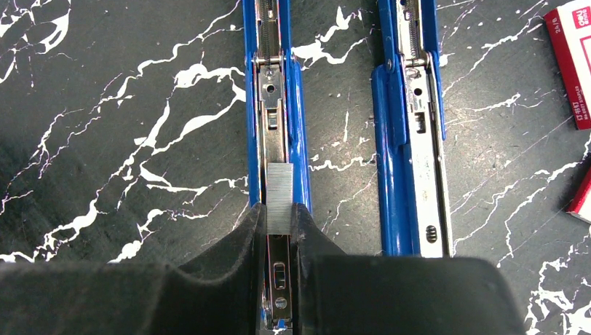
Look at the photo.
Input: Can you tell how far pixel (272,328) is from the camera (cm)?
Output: 16.0 centimeters.
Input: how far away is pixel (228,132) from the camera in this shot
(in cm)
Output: 18.8 centimeters.
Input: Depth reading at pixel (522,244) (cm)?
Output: 17.9 centimeters.
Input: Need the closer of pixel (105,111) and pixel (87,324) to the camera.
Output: Pixel (87,324).
